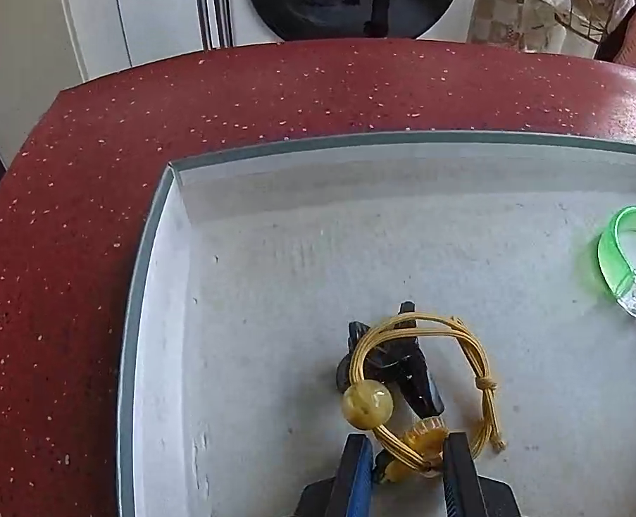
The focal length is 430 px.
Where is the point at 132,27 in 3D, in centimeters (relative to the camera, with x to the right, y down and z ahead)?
(-47.7, -57.7, 89.5)

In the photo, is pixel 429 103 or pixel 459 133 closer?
pixel 459 133

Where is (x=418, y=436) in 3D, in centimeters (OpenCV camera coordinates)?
(2.8, 5.1, 11.6)

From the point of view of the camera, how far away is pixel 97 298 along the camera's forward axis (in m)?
0.18

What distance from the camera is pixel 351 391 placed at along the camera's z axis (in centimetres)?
11.0

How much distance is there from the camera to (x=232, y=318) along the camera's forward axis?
159 mm

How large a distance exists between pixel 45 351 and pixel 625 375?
242 millimetres

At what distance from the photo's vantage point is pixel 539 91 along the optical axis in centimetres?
28.2

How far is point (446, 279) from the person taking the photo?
16.3 centimetres

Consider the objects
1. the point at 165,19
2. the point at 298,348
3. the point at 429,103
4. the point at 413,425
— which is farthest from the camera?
the point at 165,19

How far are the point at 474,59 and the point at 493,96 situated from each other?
65mm

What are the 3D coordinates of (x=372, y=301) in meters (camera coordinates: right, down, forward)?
(0.020, 0.016, 0.159)

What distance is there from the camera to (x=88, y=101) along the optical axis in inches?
12.11

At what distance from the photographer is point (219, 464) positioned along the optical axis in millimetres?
125

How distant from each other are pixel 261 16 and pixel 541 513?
108.9 centimetres

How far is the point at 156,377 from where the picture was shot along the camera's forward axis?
12.7 centimetres

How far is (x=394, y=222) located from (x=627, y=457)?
0.13m

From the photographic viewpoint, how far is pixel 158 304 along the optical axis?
0.14m

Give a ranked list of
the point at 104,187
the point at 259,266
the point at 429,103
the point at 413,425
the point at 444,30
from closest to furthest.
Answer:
the point at 413,425, the point at 259,266, the point at 104,187, the point at 429,103, the point at 444,30

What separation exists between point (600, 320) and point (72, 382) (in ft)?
0.71

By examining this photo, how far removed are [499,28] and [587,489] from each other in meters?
1.24

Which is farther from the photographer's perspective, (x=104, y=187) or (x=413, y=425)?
(x=104, y=187)

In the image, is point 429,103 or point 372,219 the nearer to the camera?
point 372,219
